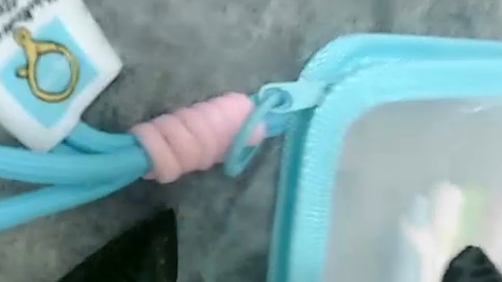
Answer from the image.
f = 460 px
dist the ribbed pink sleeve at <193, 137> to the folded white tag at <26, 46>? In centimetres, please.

Around 4.1 centimetres.

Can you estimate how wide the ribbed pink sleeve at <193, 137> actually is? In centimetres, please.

1.7 centimetres wide.

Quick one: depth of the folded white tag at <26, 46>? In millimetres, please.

About 91 millimetres from the camera.

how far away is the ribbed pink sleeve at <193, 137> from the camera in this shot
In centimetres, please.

About 11.0 centimetres.

